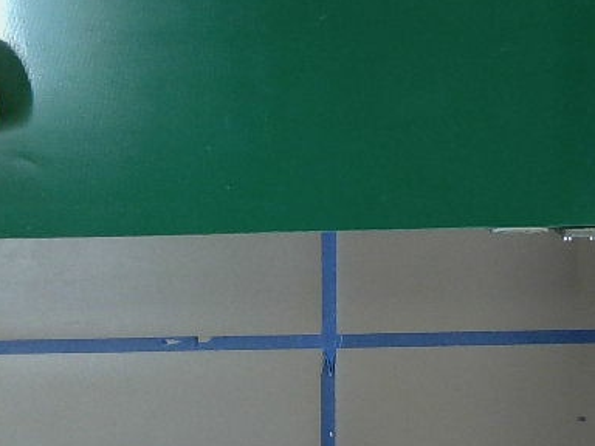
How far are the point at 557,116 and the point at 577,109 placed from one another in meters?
0.01

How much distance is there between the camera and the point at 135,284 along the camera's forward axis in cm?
48.5

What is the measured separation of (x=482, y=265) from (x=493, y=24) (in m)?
0.17

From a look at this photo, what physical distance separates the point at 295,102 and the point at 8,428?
1.025ft

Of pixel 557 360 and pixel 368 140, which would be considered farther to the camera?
pixel 557 360

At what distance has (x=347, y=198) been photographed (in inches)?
15.47

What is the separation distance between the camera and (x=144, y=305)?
1.601 ft

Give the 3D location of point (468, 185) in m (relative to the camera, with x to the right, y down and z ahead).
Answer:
(0.094, -0.021, 0.389)

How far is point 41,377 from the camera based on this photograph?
1.648 ft

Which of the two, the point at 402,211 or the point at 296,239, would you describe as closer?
the point at 402,211

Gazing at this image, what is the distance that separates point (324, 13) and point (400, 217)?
0.12 m

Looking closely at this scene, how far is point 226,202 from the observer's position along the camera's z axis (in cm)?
39.7

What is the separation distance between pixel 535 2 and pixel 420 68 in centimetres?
6.9

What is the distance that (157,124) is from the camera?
392mm

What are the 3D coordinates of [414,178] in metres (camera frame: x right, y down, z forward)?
(0.064, -0.024, 0.390)

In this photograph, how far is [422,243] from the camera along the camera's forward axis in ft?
1.55

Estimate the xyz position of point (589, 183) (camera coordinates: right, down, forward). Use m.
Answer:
(0.160, -0.022, 0.387)

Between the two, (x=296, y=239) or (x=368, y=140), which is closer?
(x=368, y=140)

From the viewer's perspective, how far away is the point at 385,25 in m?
0.38

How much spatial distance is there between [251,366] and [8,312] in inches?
6.50

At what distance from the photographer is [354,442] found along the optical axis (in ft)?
1.66
